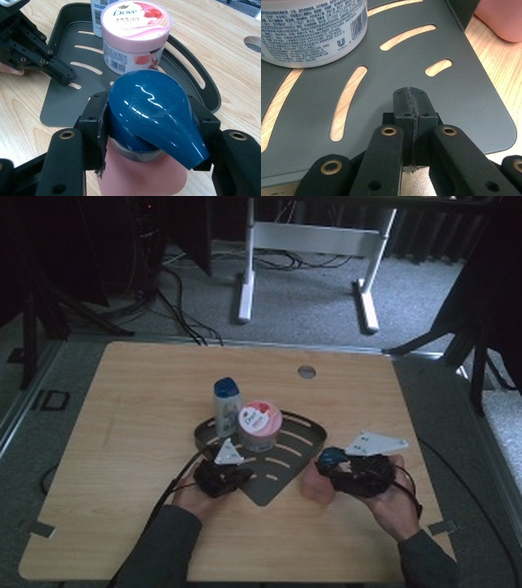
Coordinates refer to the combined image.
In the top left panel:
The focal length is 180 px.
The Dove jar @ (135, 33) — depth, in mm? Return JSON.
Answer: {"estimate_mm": 220}
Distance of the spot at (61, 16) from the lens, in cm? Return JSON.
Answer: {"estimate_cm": 29.2}
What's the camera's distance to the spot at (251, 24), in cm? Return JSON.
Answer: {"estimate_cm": 38.1}
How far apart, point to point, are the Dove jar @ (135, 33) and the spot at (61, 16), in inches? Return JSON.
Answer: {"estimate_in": 6.0}
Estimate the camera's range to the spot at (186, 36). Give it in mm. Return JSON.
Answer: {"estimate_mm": 342}
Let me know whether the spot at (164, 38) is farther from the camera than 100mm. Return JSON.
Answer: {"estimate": true}
